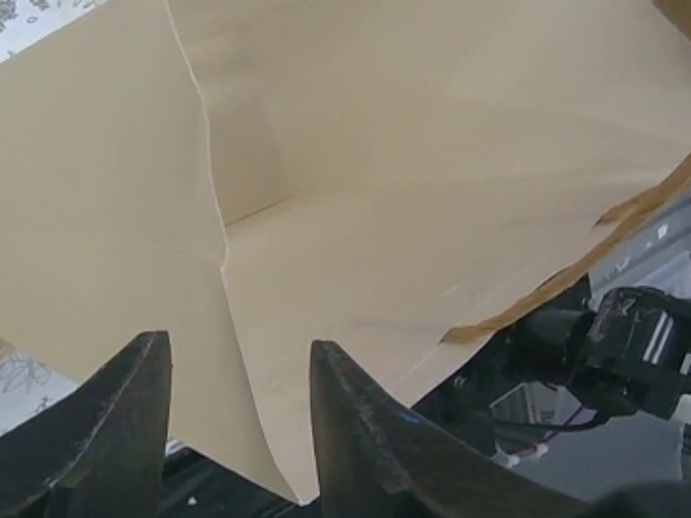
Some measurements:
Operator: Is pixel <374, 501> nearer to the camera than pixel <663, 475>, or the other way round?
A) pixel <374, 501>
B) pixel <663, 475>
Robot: A) pixel <374, 501>
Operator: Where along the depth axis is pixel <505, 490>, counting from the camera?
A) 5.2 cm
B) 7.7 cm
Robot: B) 7.7 cm
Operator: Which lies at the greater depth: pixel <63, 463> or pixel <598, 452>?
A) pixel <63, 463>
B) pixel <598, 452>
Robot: B) pixel <598, 452>
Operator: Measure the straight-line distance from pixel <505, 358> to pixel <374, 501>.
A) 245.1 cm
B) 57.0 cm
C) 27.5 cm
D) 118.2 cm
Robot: B) 57.0 cm
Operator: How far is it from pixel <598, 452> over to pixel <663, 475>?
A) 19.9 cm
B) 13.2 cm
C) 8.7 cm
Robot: B) 13.2 cm
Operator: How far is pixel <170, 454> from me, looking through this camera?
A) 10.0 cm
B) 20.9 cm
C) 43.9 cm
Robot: C) 43.9 cm
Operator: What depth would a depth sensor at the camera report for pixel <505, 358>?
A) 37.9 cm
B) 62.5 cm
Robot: B) 62.5 cm
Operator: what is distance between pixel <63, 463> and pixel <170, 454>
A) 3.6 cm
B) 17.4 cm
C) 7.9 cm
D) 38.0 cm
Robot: D) 38.0 cm
